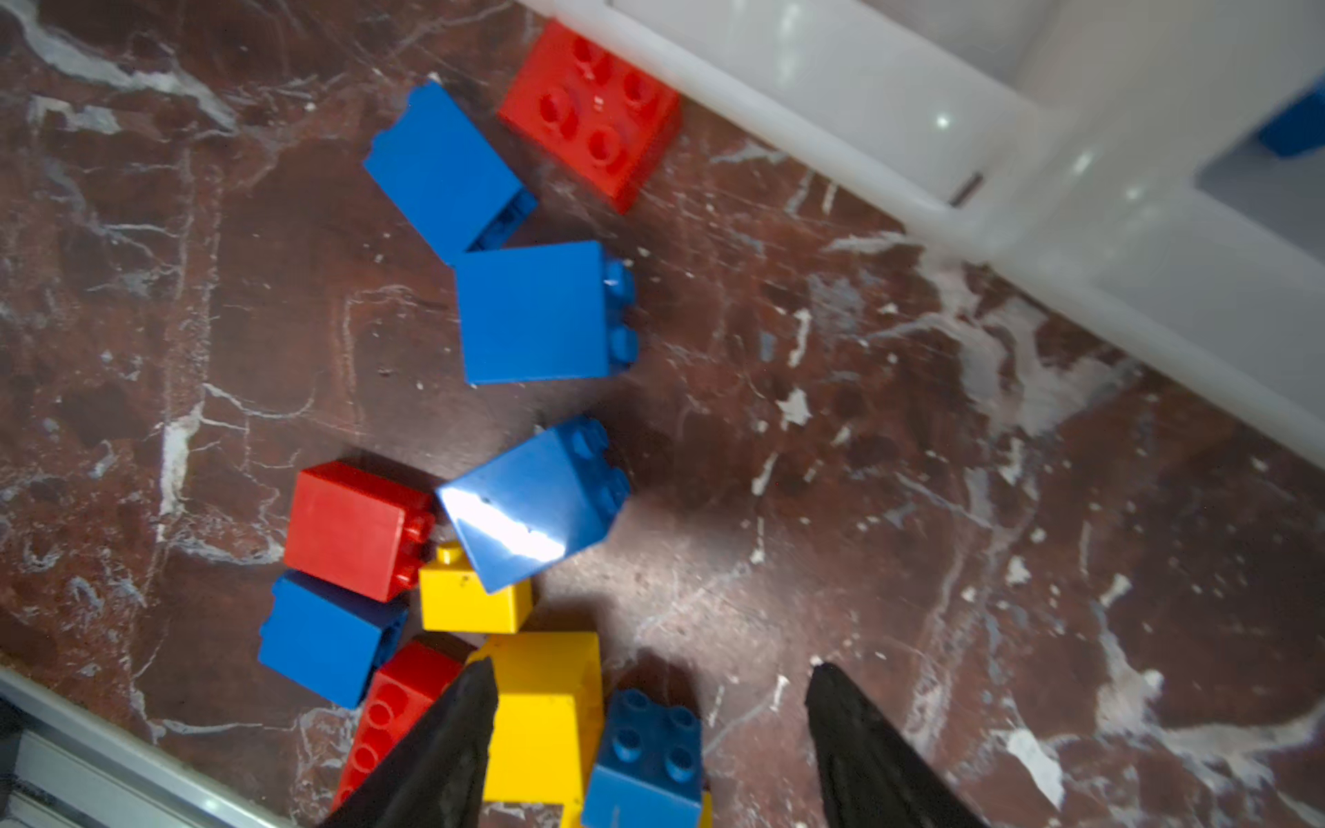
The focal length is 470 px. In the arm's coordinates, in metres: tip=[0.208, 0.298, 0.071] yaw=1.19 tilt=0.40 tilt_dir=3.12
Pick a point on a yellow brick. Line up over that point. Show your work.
Yellow brick: pixel (546, 716)
Where the gripper would land: (667, 558)
Error right in the picture ~ -0.032 m
Error up in the picture ~ -0.033 m
Picture right, in the arm's axes = (cos(yaw), sin(yaw)) = (cos(1.19), sin(1.19)) = (0.372, 0.928)
Picture up, in the arm's axes = (-sin(yaw), cos(yaw)) = (-0.928, 0.372)
Move = error right * picture right + error up * picture up = -0.032 * (0.372, 0.928) + (-0.033) * (-0.928, 0.372) = (0.019, -0.042) m
Goal = tip + move = (0.208, 0.298) + (0.019, -0.042) = (0.227, 0.256) m
Length of the move = sqrt(0.019**2 + (-0.042)**2) = 0.046 m
Lined up to begin with (within 0.02 m)? 0.046 >= 0.02, so no
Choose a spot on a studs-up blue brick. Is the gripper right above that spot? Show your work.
Studs-up blue brick: pixel (646, 753)
Where the gripper would land: (667, 558)
Error right in the picture ~ -0.004 m
Error up in the picture ~ -0.048 m
Picture right, in the arm's axes = (cos(yaw), sin(yaw)) = (cos(1.19), sin(1.19)) = (0.372, 0.928)
Picture up, in the arm's axes = (-sin(yaw), cos(yaw)) = (-0.928, 0.372)
Move = error right * picture right + error up * picture up = -0.004 * (0.372, 0.928) + (-0.048) * (-0.928, 0.372) = (0.043, -0.022) m
Goal = tip + move = (0.208, 0.298) + (0.043, -0.022) = (0.251, 0.276) m
Length of the move = sqrt(0.043**2 + (-0.022)**2) = 0.048 m
Lined up (within 0.02 m)? 0.048 >= 0.02, so no
